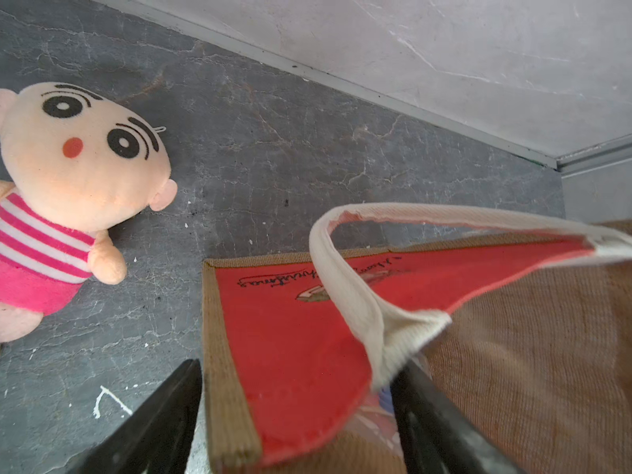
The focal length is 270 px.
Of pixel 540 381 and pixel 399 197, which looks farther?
pixel 399 197

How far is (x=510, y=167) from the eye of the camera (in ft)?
1.715

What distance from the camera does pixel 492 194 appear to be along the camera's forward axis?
49.2cm

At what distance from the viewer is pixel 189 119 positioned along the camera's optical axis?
29.1cm

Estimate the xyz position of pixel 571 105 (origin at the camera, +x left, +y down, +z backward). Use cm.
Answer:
(-40.4, -19.7, -44.7)

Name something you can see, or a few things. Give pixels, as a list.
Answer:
- canvas bag (287,328)

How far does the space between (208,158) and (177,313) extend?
6.44 inches

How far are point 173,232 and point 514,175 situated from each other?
590 mm

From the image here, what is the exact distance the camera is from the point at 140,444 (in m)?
0.059

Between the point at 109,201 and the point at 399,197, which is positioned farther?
the point at 399,197

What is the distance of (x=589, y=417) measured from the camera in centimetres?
19.0

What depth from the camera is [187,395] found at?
81 millimetres

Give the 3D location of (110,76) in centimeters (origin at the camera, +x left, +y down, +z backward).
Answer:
(22.1, -16.1, -26.2)

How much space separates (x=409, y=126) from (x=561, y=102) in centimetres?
23.9

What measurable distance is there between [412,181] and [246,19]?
1.006ft

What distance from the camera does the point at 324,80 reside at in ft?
1.227

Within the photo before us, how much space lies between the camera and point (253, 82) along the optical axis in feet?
1.080

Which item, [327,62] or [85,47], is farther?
[327,62]
